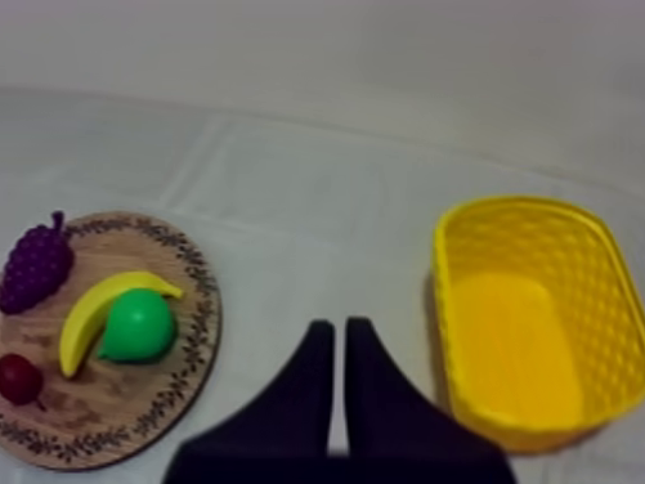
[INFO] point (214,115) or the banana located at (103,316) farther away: point (214,115)
